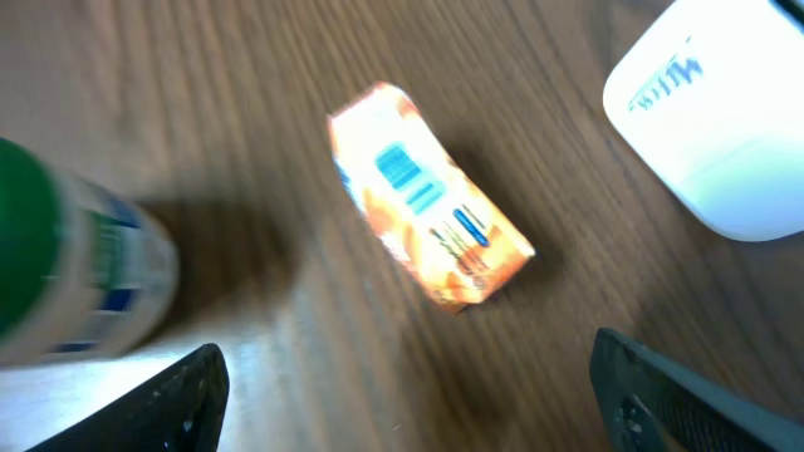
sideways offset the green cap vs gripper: left: 9.7 centimetres
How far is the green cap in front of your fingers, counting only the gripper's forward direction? 2.7 centimetres
